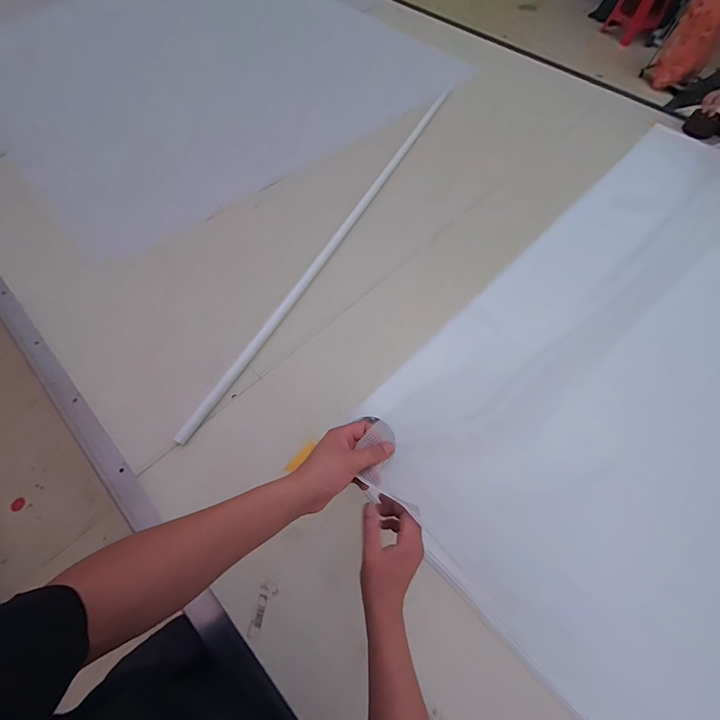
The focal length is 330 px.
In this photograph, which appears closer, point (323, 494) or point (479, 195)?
point (323, 494)

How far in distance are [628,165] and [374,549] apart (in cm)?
138.7

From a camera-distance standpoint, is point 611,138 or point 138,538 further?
point 611,138

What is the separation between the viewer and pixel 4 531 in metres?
1.281

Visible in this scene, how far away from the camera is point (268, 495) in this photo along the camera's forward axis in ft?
1.256

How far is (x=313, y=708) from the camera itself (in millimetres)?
516

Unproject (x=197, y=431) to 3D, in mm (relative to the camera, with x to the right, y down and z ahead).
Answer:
(-330, 146, 678)

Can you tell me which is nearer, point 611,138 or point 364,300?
point 364,300

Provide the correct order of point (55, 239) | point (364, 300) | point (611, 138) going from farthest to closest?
1. point (611, 138)
2. point (55, 239)
3. point (364, 300)

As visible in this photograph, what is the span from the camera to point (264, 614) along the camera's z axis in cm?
54.4

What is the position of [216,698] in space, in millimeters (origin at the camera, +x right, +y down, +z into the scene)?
(-223, 524, 518)

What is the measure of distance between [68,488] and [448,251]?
1.713 metres

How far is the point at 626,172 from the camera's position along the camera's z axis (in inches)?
41.68

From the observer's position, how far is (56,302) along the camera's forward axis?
1.108 m

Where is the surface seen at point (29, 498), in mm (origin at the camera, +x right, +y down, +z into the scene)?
(-1291, 540, 1306)

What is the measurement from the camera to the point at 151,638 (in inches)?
22.50

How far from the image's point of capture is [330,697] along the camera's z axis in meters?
0.529

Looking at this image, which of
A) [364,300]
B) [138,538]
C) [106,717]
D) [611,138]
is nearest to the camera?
[138,538]

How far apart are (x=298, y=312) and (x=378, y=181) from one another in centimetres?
53.8

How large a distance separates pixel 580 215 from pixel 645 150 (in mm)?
470

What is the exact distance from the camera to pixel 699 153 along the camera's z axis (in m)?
1.061

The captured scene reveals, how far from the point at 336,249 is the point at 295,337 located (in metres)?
0.283

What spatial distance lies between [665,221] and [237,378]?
120.4 centimetres
